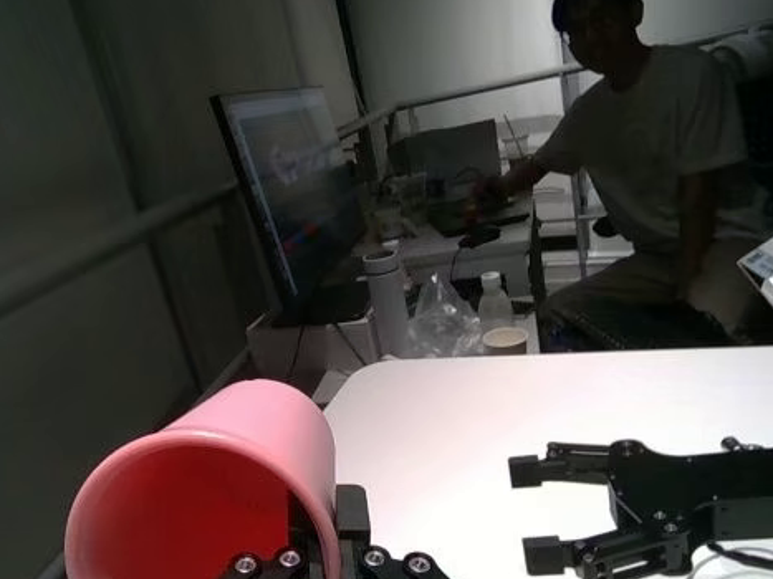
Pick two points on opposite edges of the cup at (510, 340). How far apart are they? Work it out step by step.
Real span: about 7.3 cm
Endpoints: (482, 340), (527, 340)
Span in the image = 527 - 482 = 45 px
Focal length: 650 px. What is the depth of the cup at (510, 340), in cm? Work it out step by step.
Distance from the camera = focal length * real span / span in the image = 650 * 7.3 / 45 = 105.4 cm
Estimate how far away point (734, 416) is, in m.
0.59
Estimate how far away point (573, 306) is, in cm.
148.5
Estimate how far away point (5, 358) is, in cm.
103.2
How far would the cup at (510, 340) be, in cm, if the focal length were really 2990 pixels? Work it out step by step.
Distance from the camera = focal length * real span / span in the image = 2990 * 7.3 / 45 = 485.0 cm
